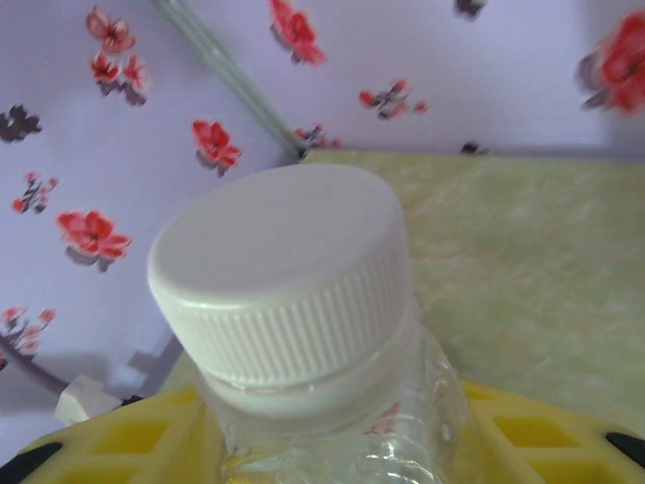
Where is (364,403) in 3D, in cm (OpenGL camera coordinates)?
(0.7, -3.0, -7.3)

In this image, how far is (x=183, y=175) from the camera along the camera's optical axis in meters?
0.730

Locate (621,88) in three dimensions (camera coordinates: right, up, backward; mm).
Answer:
(309, 161, -406)

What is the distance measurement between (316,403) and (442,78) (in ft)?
1.744

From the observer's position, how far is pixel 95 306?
66.6 centimetres

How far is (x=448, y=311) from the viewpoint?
47.8cm

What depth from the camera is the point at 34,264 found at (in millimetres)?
595

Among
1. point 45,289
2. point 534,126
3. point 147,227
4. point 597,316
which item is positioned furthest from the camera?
point 147,227

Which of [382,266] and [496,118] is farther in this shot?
[496,118]

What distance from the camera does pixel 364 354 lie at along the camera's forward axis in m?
0.069

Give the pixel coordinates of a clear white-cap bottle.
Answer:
[292,272]

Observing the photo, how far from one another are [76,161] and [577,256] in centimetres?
70.6

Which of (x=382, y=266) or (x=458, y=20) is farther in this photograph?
(x=458, y=20)

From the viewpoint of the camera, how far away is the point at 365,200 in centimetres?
7.2

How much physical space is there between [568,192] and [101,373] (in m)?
0.785

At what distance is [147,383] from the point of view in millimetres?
754

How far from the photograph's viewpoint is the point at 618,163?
0.457 metres

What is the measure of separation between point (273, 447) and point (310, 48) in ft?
2.028
